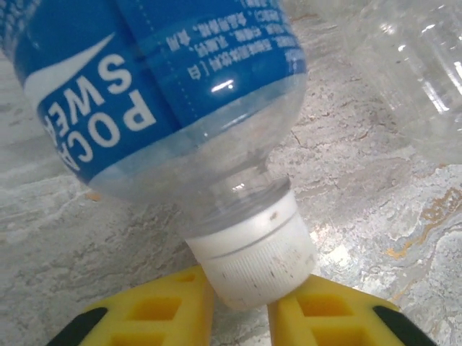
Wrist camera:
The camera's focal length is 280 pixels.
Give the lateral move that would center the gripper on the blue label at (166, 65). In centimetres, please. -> left: 1.3
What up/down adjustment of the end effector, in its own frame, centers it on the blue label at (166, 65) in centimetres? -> up: 6.7
